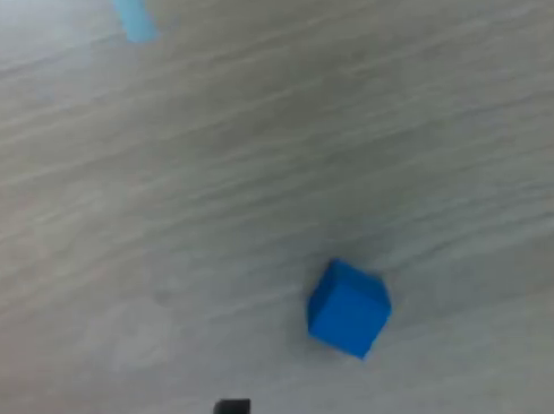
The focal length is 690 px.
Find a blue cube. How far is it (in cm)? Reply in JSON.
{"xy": [349, 304], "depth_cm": 27.4}
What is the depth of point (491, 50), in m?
0.278
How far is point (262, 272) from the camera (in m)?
0.297
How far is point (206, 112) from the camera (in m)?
0.280
